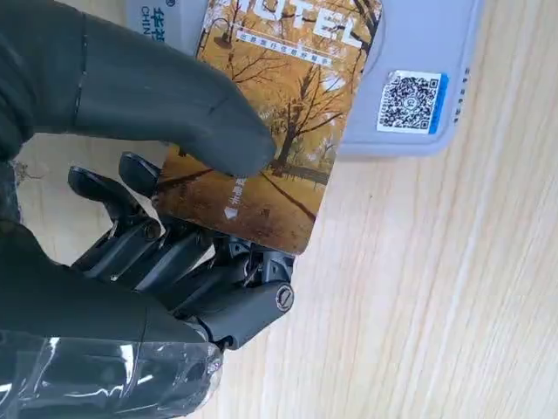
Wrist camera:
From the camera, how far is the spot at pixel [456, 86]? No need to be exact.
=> Roughly 15 centimeters from the viewpoint.
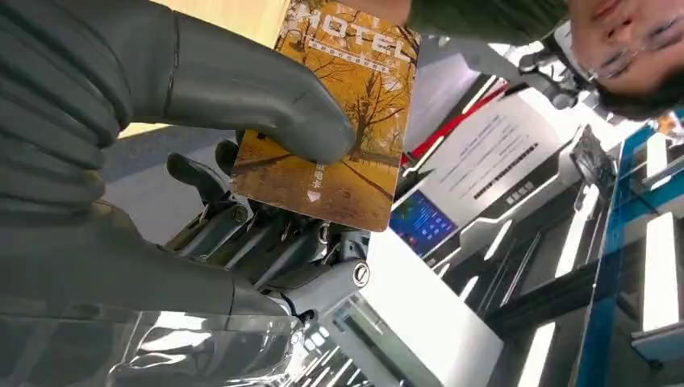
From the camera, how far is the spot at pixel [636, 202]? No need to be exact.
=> Roughly 361 centimeters from the viewpoint.
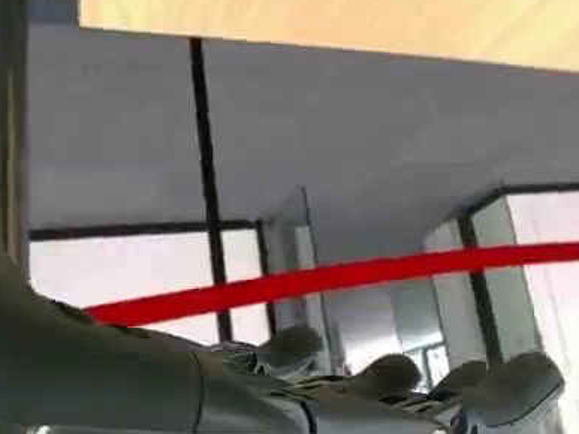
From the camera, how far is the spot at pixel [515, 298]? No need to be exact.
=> Roughly 343 centimeters from the viewpoint.
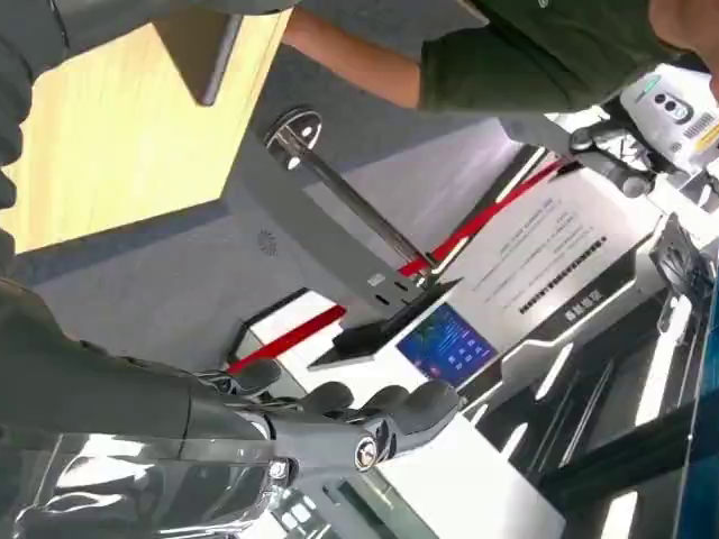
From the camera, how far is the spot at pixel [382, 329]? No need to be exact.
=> Roughly 137 centimeters from the viewpoint.
